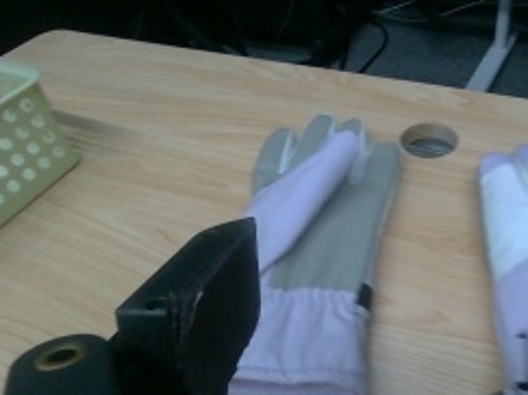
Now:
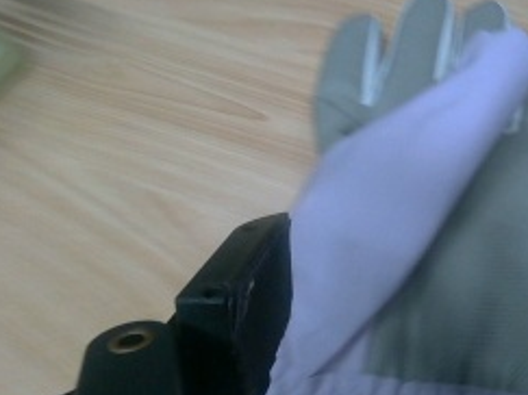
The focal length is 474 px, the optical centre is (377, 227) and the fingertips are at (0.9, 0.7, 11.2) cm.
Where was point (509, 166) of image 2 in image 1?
[351, 199]
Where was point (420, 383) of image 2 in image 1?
[294, 290]
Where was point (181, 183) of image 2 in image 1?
[175, 221]
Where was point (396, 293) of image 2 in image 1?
[285, 254]
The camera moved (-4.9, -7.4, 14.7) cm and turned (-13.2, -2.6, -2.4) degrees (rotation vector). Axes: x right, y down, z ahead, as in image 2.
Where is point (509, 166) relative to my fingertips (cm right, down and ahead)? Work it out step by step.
Match in image 1: (351, 199)
Lens distortion: small
Without the rotation = (351, 199) rotated by (13.2, 2.6, 2.4) degrees = (376, 85)
Shift in x = 376 - 509 = -133 px
Pixels from centre = 376 - 377 = -1 px
Depth = (focal length · move right - pixels from centre · move ahead) / shift = (474 · (-4.9) - (-1) · 14.7) / (-133) = (-2322.6 - (-14.7)) / (-133) = -2307.9 / (-133) = 17.4 cm
Right of the camera = (x - centre x) · depth / focal length = (509 - 377) · 17.4 / 474 = 4.8 cm
Down from the camera = (y - centre y) · depth / focal length = (166 - 227) · 17.4 / 474 = -2.2 cm
Offset = (right, down, depth) - fingertips = (4.8, -2.2, 17.4) - (0.9, 0.7, 11.2) = (3.9, -2.9, 6.2) cm
Between the fingers? no
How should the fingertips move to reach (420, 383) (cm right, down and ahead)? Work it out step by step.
Match in image 1: (294, 290)
Lens distortion: small
Without the rotation = (294, 290) rotated by (13.2, 2.6, 2.4) degrees = (316, 177)
Shift in y = 177 - 383 = -206 px
Pixels from centre = 177 - 227 = -50 px
Depth = (focal length · move down - pixels from centre · move ahead) / shift = (474 · (-7.4) - (-50) · 14.7) / (-206) = (-3507.6 - (-735)) / (-206) = -2772.6 / (-206) = 13.5 cm
Right of the camera = (x - centre x) · depth / focal length = (420 - 377) · 13.5 / 474 = 1.2 cm
Down from the camera = (y - centre y) · depth / focal length = (383 - 227) · 13.5 / 474 = 4.4 cm
Offset = (right, down, depth) - fingertips = (1.2, 4.4, 13.5) - (0.9, 0.7, 11.2) = (0.3, 3.7, 2.3) cm
Between the fingers? no
